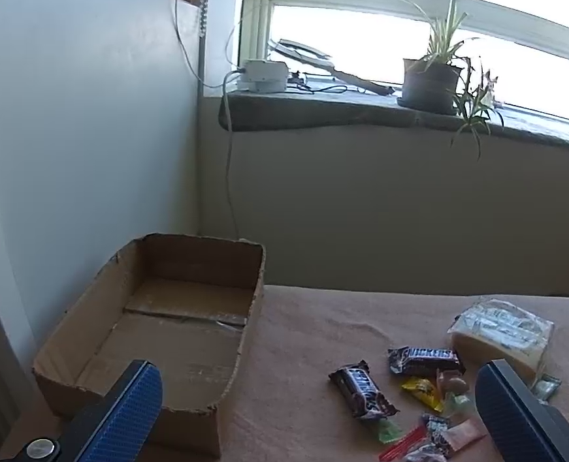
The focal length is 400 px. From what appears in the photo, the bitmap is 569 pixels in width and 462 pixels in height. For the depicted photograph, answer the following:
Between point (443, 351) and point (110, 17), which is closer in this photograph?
point (443, 351)

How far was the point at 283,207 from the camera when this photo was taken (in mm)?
875

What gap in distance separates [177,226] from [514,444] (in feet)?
2.45

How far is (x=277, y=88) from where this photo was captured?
894 mm

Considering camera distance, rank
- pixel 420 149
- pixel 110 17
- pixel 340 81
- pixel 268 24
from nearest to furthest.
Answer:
pixel 110 17 → pixel 420 149 → pixel 340 81 → pixel 268 24

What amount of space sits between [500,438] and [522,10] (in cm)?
180.6

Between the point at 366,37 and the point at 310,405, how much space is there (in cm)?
141.3

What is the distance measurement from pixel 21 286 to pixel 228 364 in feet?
0.69

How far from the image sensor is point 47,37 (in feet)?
0.97

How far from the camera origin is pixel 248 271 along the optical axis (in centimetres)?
47.4

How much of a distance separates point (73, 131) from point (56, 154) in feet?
0.13

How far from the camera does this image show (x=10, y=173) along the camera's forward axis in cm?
28.3

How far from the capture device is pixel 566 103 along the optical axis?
1.39m

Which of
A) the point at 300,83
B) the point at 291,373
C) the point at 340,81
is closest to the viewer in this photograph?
the point at 291,373

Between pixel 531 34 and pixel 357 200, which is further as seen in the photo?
pixel 531 34

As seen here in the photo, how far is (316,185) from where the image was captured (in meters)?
0.85

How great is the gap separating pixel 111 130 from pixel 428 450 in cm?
48.6

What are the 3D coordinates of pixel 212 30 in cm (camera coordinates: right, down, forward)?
(-16.4, -44.0, 79.7)

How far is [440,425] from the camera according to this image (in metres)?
0.29

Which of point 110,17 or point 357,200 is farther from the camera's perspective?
point 357,200

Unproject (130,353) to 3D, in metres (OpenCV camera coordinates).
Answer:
(-0.154, 0.119, 0.364)

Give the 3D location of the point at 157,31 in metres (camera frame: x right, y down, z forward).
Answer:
(-0.202, -0.309, 0.547)

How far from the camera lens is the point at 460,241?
0.88 metres
